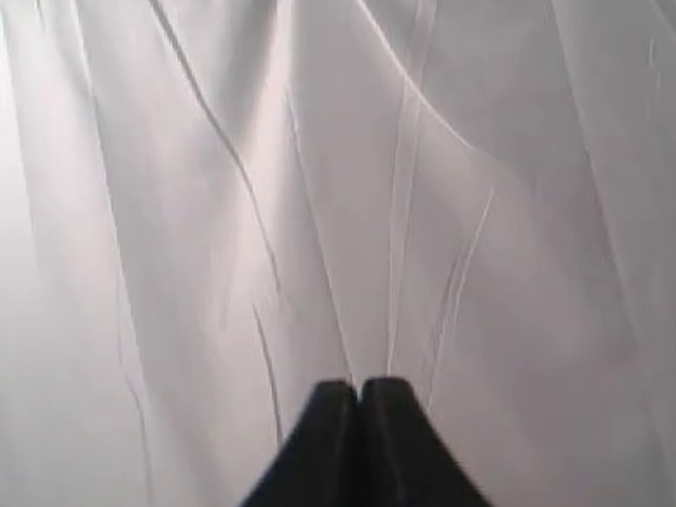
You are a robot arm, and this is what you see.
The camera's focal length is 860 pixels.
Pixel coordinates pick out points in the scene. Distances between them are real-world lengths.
Pixel column 60, row 427 and pixel column 450, row 209: distance?
=> Between pixel column 60, row 427 and pixel column 450, row 209, the distance is 52.8 cm.
What's the range from the camera to pixel column 450, row 209?
=> The camera's distance to pixel column 450, row 209 comes out to 87.3 cm.
Give me the depth of pixel column 208, row 361.
=> The camera sees pixel column 208, row 361 at a depth of 95.8 cm.
Estimate how far from the lens pixel column 248, row 272 is.
=> From where the picture was taken, pixel column 248, row 272 is about 94.9 cm away.
Camera distance of pixel column 87, row 337?
=> The camera sees pixel column 87, row 337 at a depth of 101.9 cm.
Does pixel column 152, row 427 fall at a range of less than 60 cm from the camera?
=> no
